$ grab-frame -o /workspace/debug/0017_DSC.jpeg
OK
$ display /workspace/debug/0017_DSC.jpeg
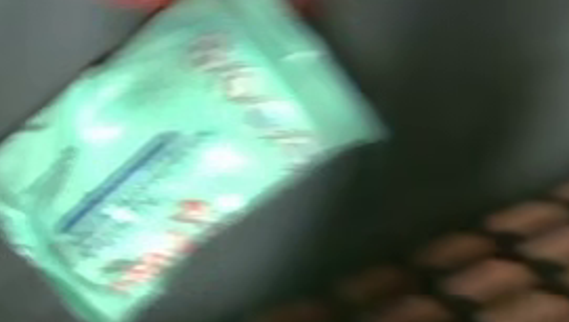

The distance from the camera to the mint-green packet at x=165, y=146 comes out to 22.2 cm.
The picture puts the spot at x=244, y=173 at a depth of 23.3 cm.
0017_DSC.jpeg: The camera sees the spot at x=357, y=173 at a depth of 27.8 cm.
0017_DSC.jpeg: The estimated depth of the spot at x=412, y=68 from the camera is 27.5 cm.
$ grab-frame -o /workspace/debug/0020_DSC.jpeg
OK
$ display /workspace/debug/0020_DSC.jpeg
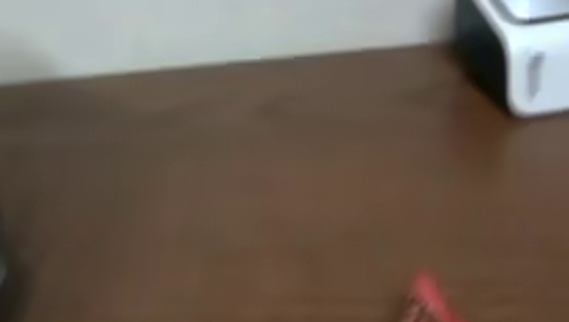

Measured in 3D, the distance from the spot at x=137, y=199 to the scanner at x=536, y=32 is 29.3 cm.
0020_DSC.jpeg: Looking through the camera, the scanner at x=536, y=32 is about 47.8 cm away.
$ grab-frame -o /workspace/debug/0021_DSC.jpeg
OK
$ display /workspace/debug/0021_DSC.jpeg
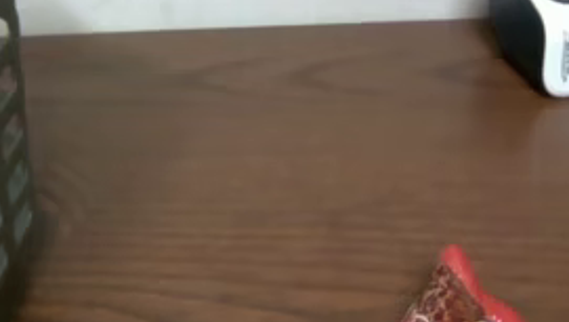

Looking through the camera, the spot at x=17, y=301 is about 33.0 cm away.
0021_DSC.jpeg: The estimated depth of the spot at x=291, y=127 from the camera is 46.4 cm.
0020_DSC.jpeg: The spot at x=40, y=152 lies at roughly 49.4 cm from the camera.
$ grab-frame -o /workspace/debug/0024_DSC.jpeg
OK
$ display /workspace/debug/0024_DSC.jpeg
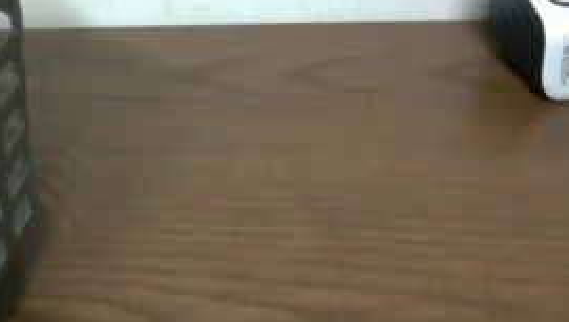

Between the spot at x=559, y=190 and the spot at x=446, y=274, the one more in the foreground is the spot at x=446, y=274.
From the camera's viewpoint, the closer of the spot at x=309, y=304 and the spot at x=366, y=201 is the spot at x=309, y=304.
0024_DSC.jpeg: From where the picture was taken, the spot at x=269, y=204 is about 39.1 cm away.
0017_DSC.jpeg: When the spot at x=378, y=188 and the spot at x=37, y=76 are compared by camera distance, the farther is the spot at x=378, y=188.
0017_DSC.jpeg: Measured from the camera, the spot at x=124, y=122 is 21.8 cm away.
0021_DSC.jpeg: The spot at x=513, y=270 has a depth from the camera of 35.2 cm.
